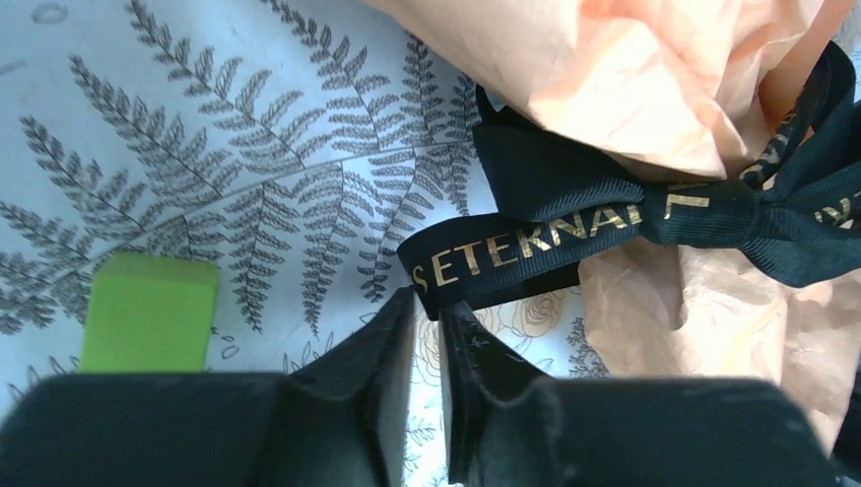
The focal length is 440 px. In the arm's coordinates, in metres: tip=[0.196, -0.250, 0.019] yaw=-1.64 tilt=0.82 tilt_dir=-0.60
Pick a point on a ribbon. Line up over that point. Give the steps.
Ribbon: pixel (491, 259)
Spot straight below the gripper: (414, 295)
Error right in the image ≈ 0.006 m
Error up in the image ≈ 0.021 m
Image right, in the arm's axes = (cos(yaw), sin(yaw)) = (cos(-1.64), sin(-1.64)) = (-0.069, -0.998)
Image up, in the arm's axes = (-sin(yaw), cos(yaw)) = (0.998, -0.069)
Move = error right * image right + error up * image up = 0.006 * (-0.069, -0.998) + 0.021 * (0.998, -0.069) = (0.021, -0.007) m
Goal = tip + move = (0.196, -0.250) + (0.021, -0.007) = (0.217, -0.257) m
Length of the move = sqrt(0.021^2 + (-0.007)^2) = 0.022 m
Already lined up (within 0.02 m)? 0.022 >= 0.02, so no
